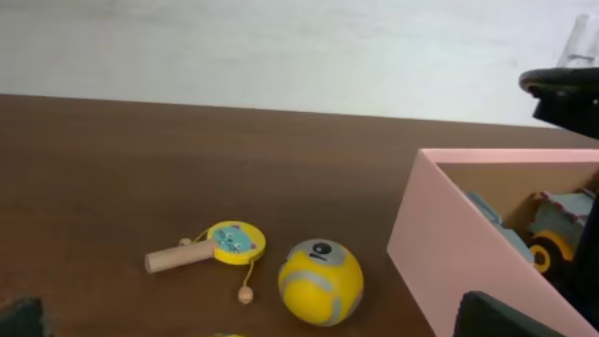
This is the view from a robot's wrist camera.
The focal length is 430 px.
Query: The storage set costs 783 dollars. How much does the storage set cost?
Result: The storage set costs 783 dollars.
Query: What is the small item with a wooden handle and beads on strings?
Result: Drum
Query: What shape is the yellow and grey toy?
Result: Round
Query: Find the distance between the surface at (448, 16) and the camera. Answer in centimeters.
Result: 59.4 centimeters.
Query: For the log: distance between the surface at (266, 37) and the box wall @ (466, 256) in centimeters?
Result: 39.6 centimeters.
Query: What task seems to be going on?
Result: Toys seem to be getting put away into a box.
